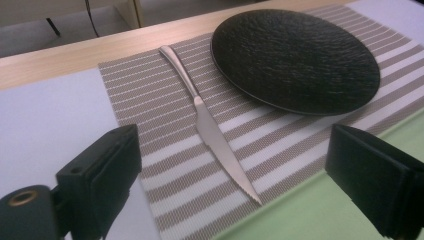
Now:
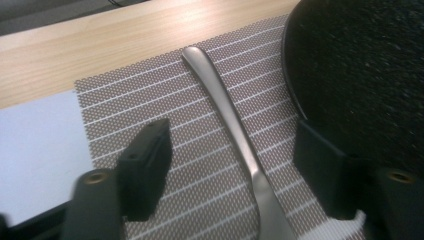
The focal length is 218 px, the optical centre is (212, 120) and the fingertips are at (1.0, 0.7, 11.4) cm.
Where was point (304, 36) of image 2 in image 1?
[224, 36]
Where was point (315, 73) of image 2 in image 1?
[230, 53]
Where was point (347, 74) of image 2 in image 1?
[249, 54]
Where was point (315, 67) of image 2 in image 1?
[230, 50]
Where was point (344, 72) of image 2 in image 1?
[247, 53]
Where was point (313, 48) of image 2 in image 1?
[230, 42]
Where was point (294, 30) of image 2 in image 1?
[218, 33]
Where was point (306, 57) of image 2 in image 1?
[225, 46]
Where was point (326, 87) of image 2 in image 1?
[236, 60]
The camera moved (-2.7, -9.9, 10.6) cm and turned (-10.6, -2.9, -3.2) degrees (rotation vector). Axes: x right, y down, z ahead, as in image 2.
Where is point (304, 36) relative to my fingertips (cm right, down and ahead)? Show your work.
Match in image 1: (224, 36)
Lens distortion: small
With the camera's turn undone = (224, 36) rotated by (10.6, 2.9, 3.2) degrees = (243, -14)
Shift in x = 243 - 304 = -61 px
Pixels from centre = 243 - 212 = 31 px
Depth = (focal length * move right - pixels from centre * move ahead) / shift = (218 * (-2.7) - 31 * 10.6) / (-61) = (-588.6 - 328.6) / (-61) = -917.2 / (-61) = 15.0 cm
Right of the camera = (x - centre x) * depth / focal length = (304 - 212) * 15.0 / 218 = 6.3 cm
Down from the camera = (y - centre y) * depth / focal length = (36 - 120) * 15.0 / 218 = -5.8 cm
From the fingertips = (right, down, depth) - fingertips = (6.3, -5.8, 15.0) - (1.0, 0.7, 11.4) = (5.3, -6.5, 3.6) cm
Would the fingertips close on that exact spot? no
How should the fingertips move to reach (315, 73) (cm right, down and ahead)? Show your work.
Match in image 1: (230, 53)
Lens distortion: small
With the camera's turn undone = (230, 53) rotated by (10.6, 2.9, 3.2) degrees = (248, 7)
Shift in x = 248 - 315 = -67 px
Pixels from centre = 248 - 212 = 36 px
Depth = (focal length * move right - pixels from centre * move ahead) / shift = (218 * (-2.7) - 36 * 10.6) / (-67) = (-588.6 - 381.6) / (-67) = -970.2 / (-67) = 14.5 cm
Right of the camera = (x - centre x) * depth / focal length = (315 - 212) * 14.5 / 218 = 6.9 cm
Down from the camera = (y - centre y) * depth / focal length = (73 - 120) * 14.5 / 218 = -3.1 cm
From the fingertips = (right, down, depth) - fingertips = (6.9, -3.1, 14.5) - (1.0, 0.7, 11.4) = (5.9, -3.8, 3.1) cm
Would the fingertips close on that exact spot? no
